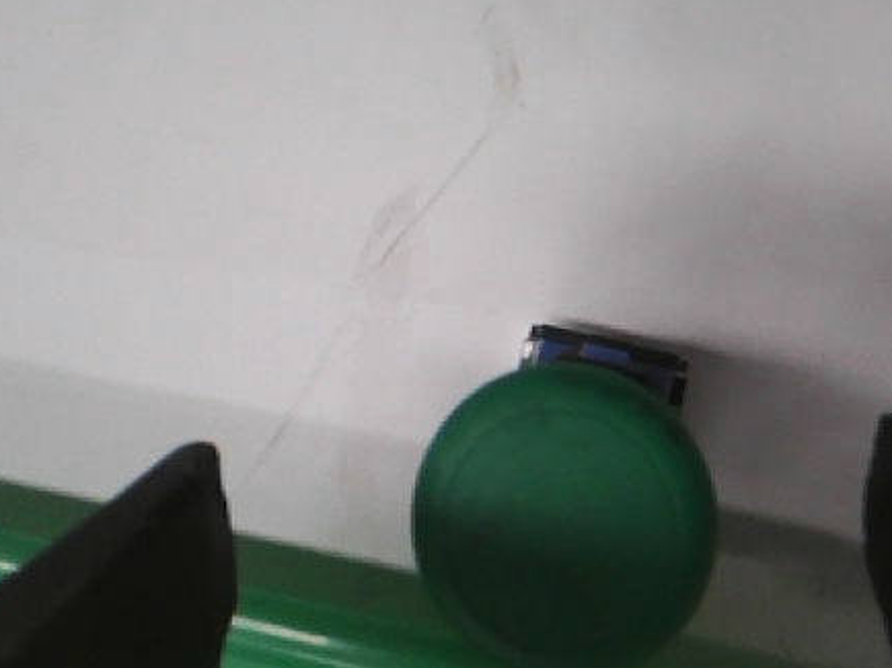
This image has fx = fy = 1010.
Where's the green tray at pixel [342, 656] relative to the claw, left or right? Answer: Left
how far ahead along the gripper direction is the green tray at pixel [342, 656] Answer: Approximately 0.04m
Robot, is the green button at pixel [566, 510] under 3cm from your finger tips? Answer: Yes
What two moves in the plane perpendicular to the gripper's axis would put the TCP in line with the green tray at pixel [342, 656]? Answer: Left 0.04m and down 0.06m
